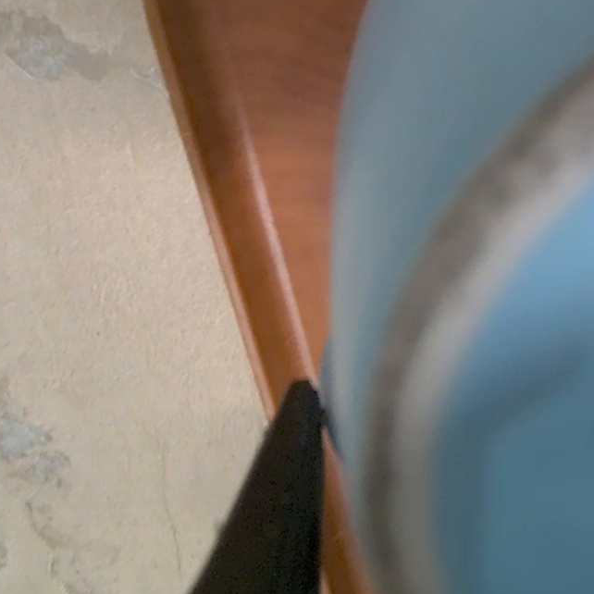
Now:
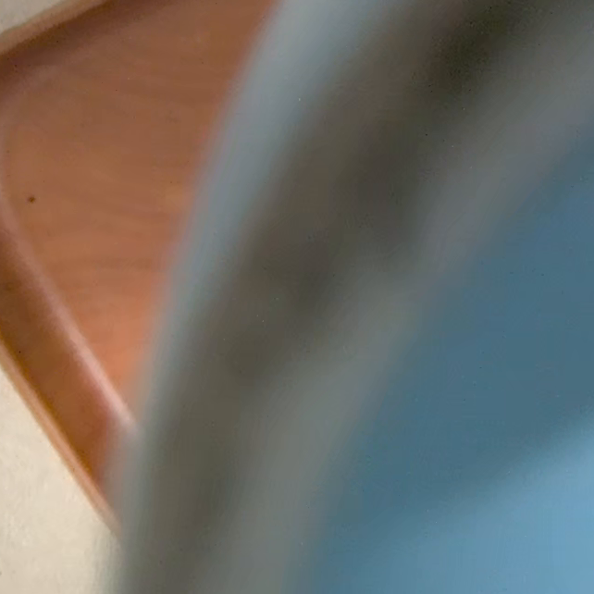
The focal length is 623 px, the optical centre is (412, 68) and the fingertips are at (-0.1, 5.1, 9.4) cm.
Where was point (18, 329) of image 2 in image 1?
[196, 101]
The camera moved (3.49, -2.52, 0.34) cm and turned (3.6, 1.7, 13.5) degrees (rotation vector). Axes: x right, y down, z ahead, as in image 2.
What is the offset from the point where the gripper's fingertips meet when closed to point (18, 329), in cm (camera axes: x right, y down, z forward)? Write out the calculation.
Match in image 1: (196, 101)
Lens distortion: small
Corrected for the turn = (196, 101) rotated by (-3.6, -1.7, -13.5) degrees = (192, 193)
Disparity in x = 192 − 18 = 174 px
Pixels from centre = 192 − 412 = -220 px
Depth = (focal length × move right − pixels from centre × move ahead) ÷ disparity = (623 × 3.49 − (-220) × 0.34) ÷ 174 = (2174.27 − (-74.8)) ÷ 174 = 2249.07 ÷ 174 = 12.9 cm
Right of the camera ≈ -8.1 cm
Down from the camera ≈ 5.1 cm
From the fingertips = (right, down, depth) − fingertips = (-8.1, 5.1, 12.9) − (-0.1, 5.1, 9.4) = (-8.0, 0.0, 3.5) cm
Is that point where the fingertips would close? no
